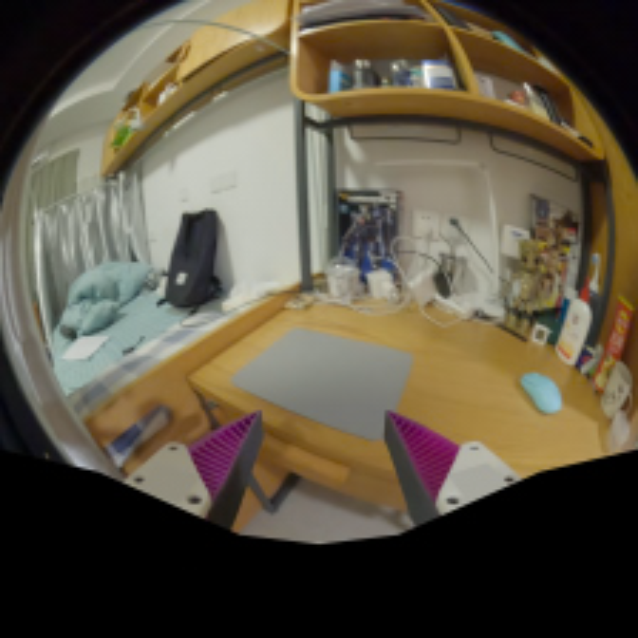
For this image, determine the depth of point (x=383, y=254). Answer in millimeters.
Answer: roughly 698 millimetres
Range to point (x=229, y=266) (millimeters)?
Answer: roughly 1148 millimetres
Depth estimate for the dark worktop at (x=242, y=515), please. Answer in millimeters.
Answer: I can't see the dark worktop here.
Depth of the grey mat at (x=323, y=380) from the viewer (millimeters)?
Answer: roughly 394 millimetres
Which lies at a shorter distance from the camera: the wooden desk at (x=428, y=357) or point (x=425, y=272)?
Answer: the wooden desk at (x=428, y=357)
